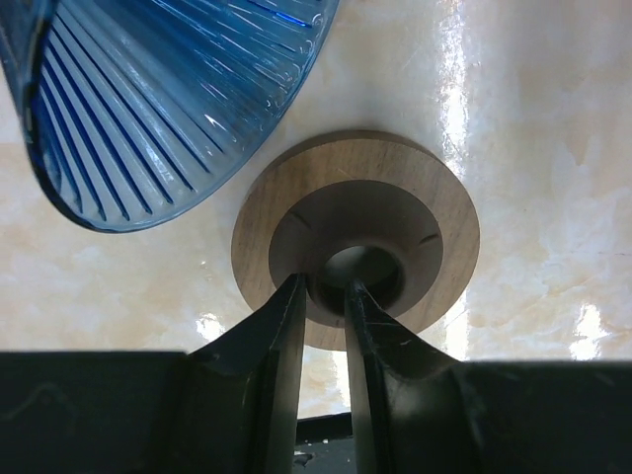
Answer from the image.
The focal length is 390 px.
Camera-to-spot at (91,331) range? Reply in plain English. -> Relative to the camera, the spot at (91,331) sits at a depth of 187 millimetres.
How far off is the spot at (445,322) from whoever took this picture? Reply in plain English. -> The estimated depth of the spot at (445,322) from the camera is 191 millimetres.
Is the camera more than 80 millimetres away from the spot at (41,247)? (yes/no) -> yes
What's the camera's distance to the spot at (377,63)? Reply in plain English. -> The spot at (377,63) is at a depth of 132 millimetres.
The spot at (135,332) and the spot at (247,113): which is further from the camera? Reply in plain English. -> Between the spot at (135,332) and the spot at (247,113), the one lying at greater depth is the spot at (135,332).
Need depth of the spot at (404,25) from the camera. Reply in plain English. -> The distance between the lens and the spot at (404,25) is 126 millimetres.
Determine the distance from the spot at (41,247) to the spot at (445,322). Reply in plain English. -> The spot at (41,247) and the spot at (445,322) sit about 187 millimetres from each other.
